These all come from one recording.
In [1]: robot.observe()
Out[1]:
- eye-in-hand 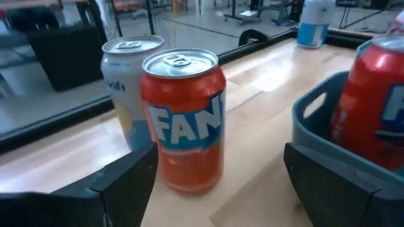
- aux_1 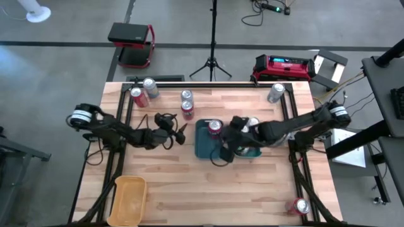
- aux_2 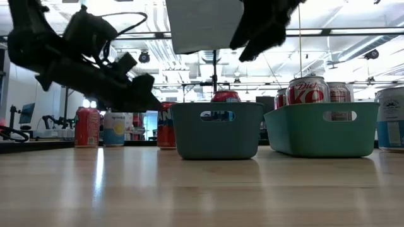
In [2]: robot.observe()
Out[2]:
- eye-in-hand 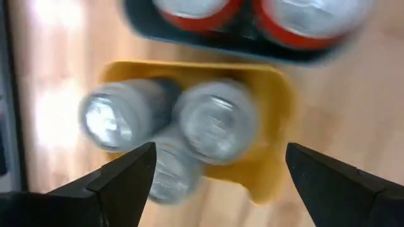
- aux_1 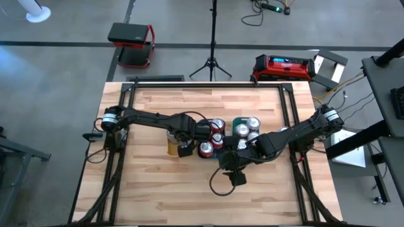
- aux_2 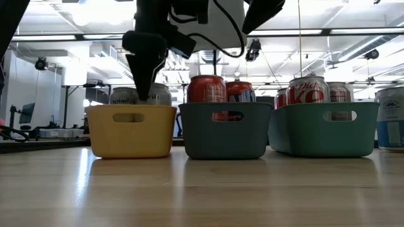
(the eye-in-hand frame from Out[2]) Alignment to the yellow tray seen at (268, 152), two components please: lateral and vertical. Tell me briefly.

Correction is 77 millimeters to the right and 85 millimeters down.

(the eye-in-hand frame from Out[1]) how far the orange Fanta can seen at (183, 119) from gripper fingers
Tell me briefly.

Approximately 41 millimeters.

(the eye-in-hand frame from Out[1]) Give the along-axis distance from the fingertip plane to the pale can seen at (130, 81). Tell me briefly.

Roughly 82 millimeters ahead of the tips.

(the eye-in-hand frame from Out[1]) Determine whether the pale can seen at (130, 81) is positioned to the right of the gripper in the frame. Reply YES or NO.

NO

